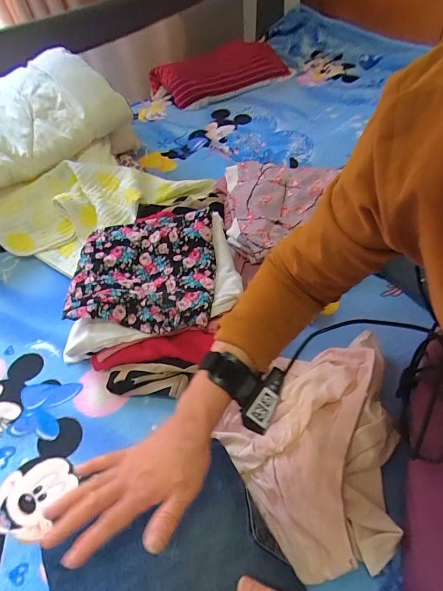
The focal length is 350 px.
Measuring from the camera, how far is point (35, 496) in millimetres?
479

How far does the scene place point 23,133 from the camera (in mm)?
787

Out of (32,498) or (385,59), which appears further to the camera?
(385,59)

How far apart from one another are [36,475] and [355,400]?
18.07 inches

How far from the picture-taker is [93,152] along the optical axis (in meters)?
0.880

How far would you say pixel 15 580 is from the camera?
0.422m

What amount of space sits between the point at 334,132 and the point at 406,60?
48.1 centimetres

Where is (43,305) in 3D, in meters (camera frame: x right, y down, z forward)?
(-0.356, 0.021, 0.701)

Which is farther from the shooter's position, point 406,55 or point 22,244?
point 406,55

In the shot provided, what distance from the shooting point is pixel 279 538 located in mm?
419

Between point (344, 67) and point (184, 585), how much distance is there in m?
1.487

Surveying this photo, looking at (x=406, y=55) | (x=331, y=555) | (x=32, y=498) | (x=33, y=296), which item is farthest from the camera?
(x=406, y=55)

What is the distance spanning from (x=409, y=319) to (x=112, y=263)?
525mm

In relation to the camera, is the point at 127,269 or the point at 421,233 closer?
the point at 421,233

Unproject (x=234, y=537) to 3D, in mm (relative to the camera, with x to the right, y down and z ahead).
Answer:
(14, 259, 377)

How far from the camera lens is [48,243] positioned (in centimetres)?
77.7

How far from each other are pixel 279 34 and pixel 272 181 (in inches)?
44.40

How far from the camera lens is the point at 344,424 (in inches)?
18.32

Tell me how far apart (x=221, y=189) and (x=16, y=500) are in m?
0.667

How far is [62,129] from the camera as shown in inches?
32.31

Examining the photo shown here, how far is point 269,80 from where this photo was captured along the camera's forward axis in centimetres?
129.1

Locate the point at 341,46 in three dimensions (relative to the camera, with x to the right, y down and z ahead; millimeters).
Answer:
(440, -913, 1291)

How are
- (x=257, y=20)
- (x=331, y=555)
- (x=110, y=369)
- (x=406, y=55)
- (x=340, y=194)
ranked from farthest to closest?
(x=257, y=20) → (x=406, y=55) → (x=110, y=369) → (x=331, y=555) → (x=340, y=194)
